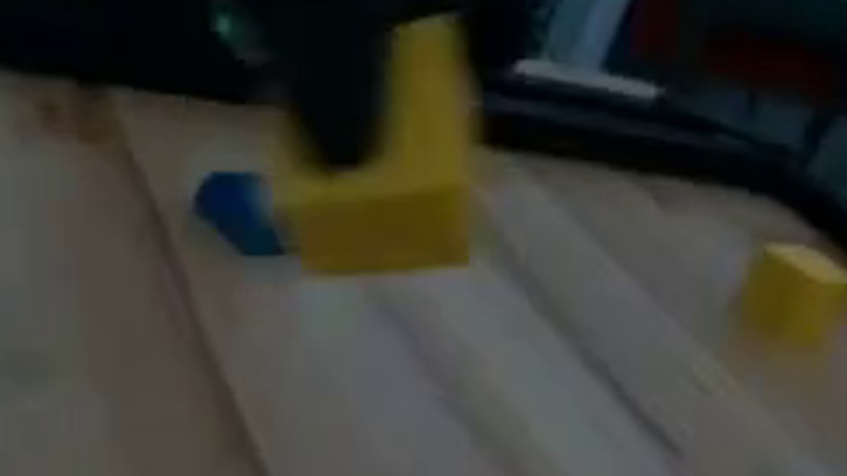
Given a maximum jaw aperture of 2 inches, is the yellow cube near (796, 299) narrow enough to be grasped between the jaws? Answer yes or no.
yes
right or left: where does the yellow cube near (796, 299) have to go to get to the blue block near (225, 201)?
left
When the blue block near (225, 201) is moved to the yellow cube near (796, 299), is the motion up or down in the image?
down
